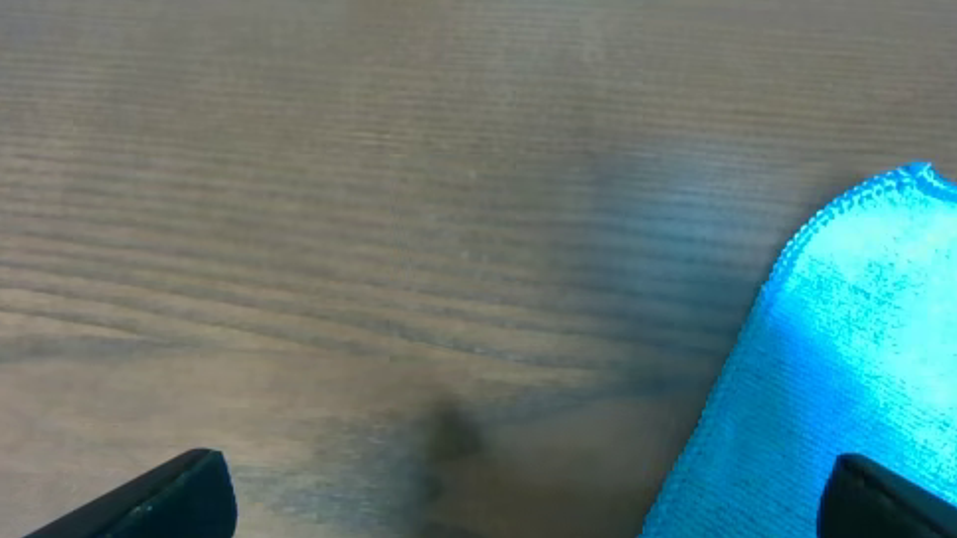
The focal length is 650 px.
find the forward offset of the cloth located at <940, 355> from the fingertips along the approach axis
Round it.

8 cm

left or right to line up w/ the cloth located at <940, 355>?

Right

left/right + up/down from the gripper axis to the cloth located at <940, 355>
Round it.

Right 12 cm, then down 3 cm

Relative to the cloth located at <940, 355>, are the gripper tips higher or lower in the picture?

Lower

